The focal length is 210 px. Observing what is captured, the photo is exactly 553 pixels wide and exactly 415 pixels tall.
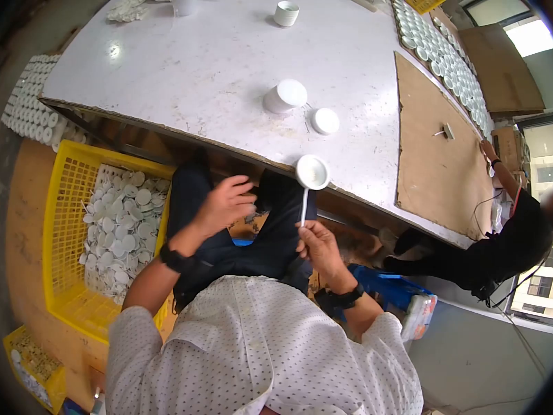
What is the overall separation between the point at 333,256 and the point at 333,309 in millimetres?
135

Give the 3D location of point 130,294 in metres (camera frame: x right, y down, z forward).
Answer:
(-0.251, 0.151, 0.281)

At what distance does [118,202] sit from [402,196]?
3.464ft

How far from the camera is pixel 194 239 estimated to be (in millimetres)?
345

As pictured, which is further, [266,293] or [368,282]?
[368,282]

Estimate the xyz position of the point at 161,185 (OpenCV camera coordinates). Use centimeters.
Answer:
(-53.2, -10.1, 87.8)

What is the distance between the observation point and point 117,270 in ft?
2.287

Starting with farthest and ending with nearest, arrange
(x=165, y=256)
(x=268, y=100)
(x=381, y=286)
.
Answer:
(x=381, y=286)
(x=268, y=100)
(x=165, y=256)

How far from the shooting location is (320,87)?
0.448 m

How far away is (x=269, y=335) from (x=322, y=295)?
0.242m

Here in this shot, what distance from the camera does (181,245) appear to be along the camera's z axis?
0.331 metres

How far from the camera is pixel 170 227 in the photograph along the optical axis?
50.2cm

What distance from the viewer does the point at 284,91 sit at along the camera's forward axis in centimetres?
35.8

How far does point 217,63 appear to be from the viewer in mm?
381

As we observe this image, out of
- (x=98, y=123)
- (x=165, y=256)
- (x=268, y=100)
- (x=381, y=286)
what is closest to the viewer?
(x=165, y=256)

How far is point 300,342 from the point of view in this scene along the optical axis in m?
0.219

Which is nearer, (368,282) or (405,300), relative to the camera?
(405,300)

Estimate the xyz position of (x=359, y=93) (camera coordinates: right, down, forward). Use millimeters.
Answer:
(225, -309, 484)

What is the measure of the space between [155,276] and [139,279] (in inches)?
1.34

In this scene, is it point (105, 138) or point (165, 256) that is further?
point (105, 138)

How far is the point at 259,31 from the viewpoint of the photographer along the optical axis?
406 millimetres

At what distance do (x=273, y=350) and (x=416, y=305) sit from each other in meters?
0.995

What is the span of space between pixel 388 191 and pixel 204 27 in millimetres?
644
